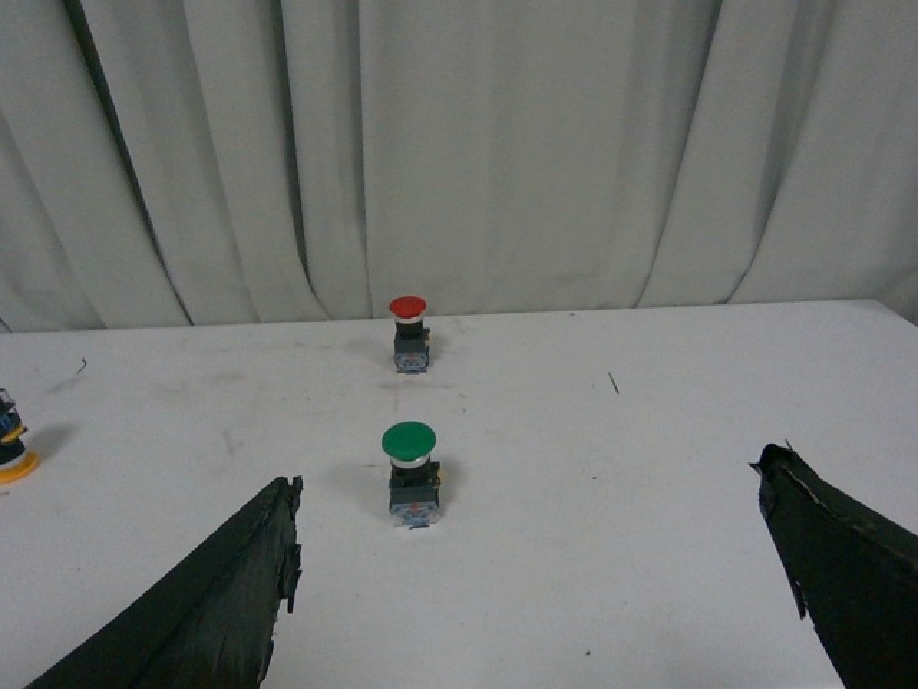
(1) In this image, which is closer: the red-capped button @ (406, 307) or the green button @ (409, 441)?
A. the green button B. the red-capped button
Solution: A. the green button
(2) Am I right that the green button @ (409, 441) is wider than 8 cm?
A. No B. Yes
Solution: A. No
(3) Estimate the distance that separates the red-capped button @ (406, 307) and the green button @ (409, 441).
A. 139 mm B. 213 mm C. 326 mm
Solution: B. 213 mm
